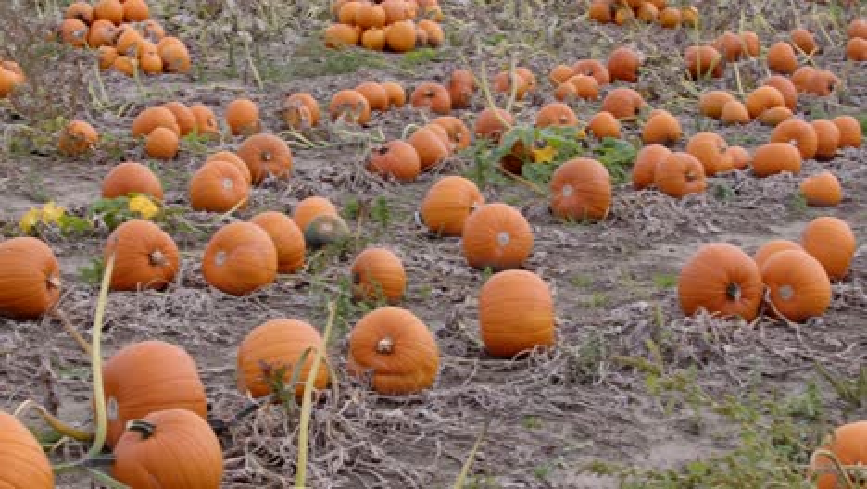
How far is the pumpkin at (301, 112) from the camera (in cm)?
913.3
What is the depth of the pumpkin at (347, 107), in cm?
925.8
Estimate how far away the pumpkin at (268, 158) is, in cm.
789.8
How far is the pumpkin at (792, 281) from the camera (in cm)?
559.4
